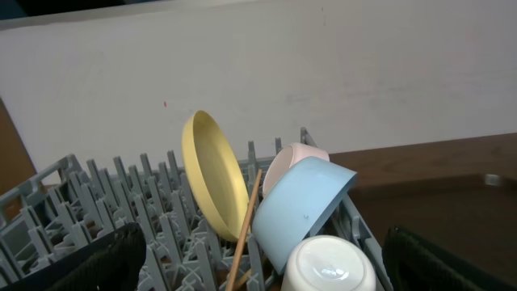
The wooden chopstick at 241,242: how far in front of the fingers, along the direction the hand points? 5.6 inches
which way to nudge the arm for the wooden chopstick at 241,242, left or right left
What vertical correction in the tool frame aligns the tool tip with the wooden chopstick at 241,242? 5.9 inches down
